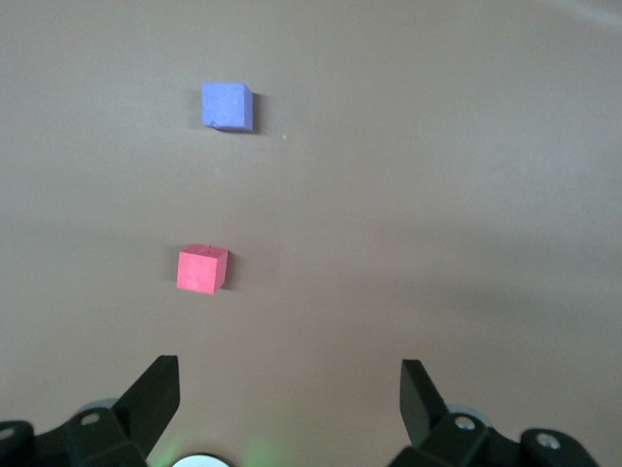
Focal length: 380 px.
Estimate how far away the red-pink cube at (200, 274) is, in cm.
61.4
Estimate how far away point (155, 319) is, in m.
0.66
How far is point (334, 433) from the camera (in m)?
0.68
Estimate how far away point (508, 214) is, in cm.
59.7
